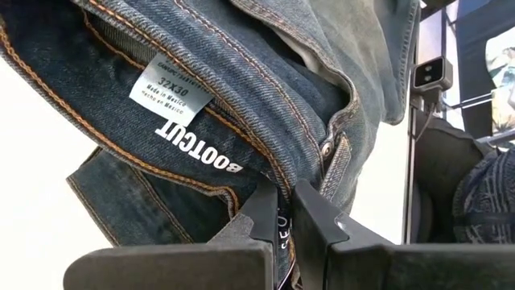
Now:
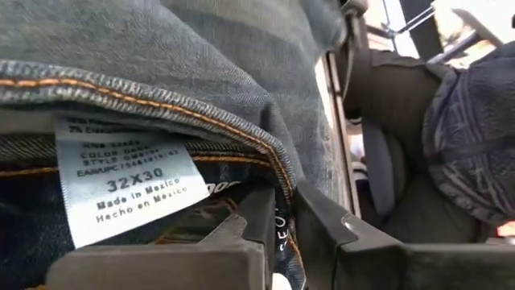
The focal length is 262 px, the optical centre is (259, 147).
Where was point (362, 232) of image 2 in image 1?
on the gripper
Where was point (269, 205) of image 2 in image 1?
on the gripper
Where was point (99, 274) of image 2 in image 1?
on the gripper
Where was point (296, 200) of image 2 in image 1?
on the gripper
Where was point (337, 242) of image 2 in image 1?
on the gripper
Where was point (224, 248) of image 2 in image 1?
on the gripper
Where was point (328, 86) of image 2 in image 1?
[406, 127]
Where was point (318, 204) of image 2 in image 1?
on the gripper
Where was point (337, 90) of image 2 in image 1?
[411, 132]
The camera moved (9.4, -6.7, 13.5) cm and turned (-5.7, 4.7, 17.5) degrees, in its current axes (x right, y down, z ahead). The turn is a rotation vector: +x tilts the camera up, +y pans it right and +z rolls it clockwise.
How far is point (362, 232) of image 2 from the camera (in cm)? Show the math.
In image 1: it moves with the camera, so can't triangulate
Estimated depth ≈ 6.4 cm
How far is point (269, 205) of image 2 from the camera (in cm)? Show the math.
In image 1: it moves with the camera, so can't triangulate
Estimated depth ≈ 8.1 cm
